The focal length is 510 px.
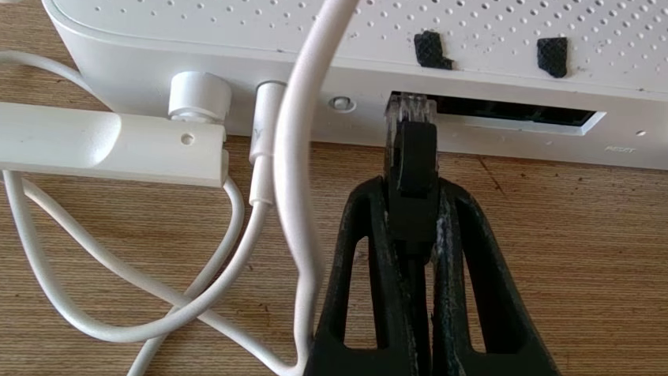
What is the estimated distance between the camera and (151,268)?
0.445ft

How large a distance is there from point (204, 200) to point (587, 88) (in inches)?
4.19

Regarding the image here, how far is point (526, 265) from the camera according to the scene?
144 millimetres

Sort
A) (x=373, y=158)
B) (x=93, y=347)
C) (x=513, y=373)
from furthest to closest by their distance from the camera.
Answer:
(x=373, y=158)
(x=93, y=347)
(x=513, y=373)

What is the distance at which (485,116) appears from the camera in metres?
0.143

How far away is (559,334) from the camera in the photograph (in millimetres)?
136

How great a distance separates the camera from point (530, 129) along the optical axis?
14.4 centimetres

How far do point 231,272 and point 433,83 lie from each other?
0.218 feet

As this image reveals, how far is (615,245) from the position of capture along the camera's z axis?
149 mm

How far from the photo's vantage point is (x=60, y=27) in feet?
0.408

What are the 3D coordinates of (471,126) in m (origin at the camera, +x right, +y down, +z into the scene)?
(0.039, -0.017, 0.144)

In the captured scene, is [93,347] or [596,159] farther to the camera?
[596,159]

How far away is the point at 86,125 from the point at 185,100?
0.075ft

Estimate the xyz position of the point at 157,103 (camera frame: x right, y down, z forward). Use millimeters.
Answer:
(-48, -23, 143)

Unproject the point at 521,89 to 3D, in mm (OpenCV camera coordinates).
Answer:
(47, -25, 128)

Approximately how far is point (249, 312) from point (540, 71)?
96mm

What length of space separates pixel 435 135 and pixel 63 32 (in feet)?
0.298

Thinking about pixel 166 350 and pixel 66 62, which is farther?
pixel 66 62

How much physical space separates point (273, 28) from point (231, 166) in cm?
4.3

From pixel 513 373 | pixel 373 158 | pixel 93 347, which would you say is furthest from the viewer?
pixel 373 158

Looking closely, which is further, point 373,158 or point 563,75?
point 373,158

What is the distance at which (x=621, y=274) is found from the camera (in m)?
0.145

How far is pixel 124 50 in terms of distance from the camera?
124mm
